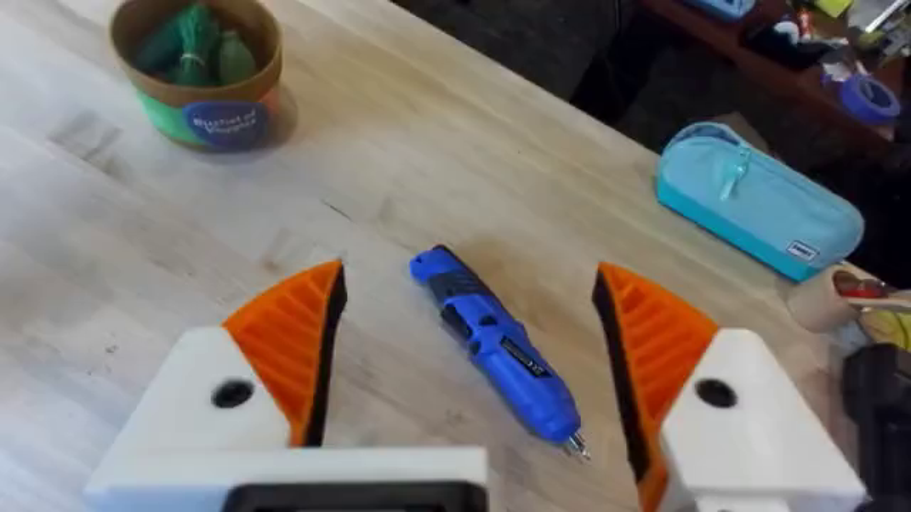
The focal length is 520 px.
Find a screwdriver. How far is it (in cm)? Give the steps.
Pixel: (496, 346)
Edge pixels: (424, 250), (585, 455)
Size in the image = sqrt((585 - 424)^2 + (455 - 250)^2) = 261 px
Actual size ≈ 22.5 cm
Distance from the camera = focal length * actual size / size in the image = 520 * 22.5 / 261 = 44.8 cm
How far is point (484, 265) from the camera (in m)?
0.513
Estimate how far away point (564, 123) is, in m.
0.641
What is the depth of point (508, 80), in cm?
65.3
